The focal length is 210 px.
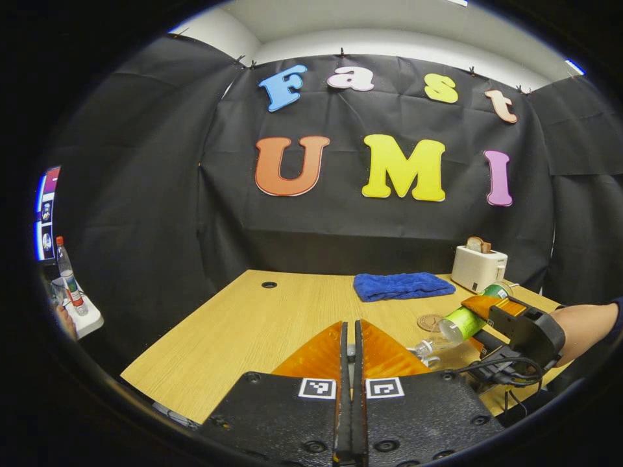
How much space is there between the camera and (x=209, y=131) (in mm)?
772

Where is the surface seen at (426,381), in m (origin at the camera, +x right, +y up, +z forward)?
(0.042, -0.068, 0.053)

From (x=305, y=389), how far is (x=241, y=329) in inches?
15.83

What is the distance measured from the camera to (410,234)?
27.80 inches

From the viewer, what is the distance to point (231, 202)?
793 mm

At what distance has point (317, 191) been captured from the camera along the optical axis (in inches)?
30.30

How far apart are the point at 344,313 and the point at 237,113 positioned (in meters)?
1.026

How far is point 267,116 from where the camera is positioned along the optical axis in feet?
2.613

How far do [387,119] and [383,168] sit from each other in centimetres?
26.3

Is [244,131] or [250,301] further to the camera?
[244,131]

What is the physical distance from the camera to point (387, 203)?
722mm

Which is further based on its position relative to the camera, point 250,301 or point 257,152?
point 257,152

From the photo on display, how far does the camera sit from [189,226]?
2.506ft

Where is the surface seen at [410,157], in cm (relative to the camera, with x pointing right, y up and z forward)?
(37.2, 34.5, 69.2)

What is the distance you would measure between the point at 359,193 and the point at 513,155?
79.9cm

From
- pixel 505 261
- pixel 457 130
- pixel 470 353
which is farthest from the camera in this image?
pixel 457 130

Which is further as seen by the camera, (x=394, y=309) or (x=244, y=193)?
(x=244, y=193)

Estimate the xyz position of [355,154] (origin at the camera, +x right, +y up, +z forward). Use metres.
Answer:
(0.161, 0.353, 0.741)

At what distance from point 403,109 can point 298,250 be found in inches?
32.21

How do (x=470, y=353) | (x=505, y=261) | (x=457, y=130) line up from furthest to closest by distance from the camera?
1. (x=457, y=130)
2. (x=505, y=261)
3. (x=470, y=353)

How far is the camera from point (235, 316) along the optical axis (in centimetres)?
44.7

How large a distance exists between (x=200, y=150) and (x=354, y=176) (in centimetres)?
68.6

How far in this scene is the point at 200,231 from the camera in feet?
2.623
